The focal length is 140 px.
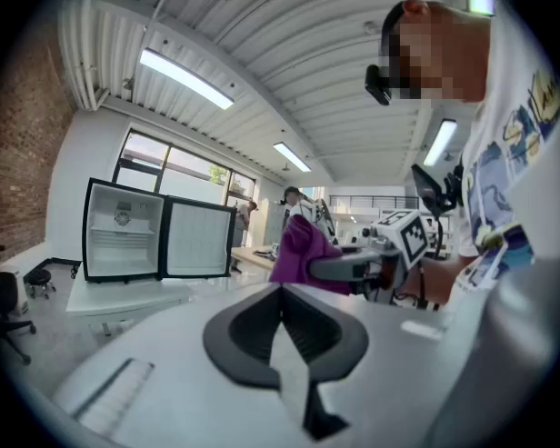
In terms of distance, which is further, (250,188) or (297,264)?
(250,188)

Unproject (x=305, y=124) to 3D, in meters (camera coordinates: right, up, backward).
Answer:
(0.412, 1.555, -1.814)

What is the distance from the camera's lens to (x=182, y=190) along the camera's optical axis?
241.6 centimetres

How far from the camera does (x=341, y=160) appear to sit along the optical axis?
2662mm

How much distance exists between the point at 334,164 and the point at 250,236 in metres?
2.964

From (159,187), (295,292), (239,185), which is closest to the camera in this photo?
(295,292)

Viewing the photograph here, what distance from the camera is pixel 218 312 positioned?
0.206 ft

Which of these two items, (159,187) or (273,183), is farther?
(273,183)

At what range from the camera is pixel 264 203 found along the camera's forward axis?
369.8 cm

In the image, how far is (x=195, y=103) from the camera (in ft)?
4.482

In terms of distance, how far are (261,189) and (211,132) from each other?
6.534 feet

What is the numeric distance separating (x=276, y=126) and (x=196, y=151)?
1762mm

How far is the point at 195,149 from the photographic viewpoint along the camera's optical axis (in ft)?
7.614

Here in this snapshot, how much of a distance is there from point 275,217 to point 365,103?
10.625 ft

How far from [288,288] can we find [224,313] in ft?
0.160

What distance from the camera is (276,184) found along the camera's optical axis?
4.132 m

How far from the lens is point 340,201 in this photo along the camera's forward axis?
3.411 meters

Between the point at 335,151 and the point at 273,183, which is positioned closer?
the point at 335,151

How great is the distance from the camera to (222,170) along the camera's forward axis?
10.187ft

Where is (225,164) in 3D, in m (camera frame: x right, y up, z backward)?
(-1.377, 1.477, -3.101)

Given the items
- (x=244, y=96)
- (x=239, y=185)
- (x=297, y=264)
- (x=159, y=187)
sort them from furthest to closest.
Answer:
(x=239, y=185) > (x=159, y=187) > (x=244, y=96) > (x=297, y=264)

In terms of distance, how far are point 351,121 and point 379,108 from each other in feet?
1.478

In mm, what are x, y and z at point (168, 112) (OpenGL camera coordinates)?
(-1829, 1824, -1441)
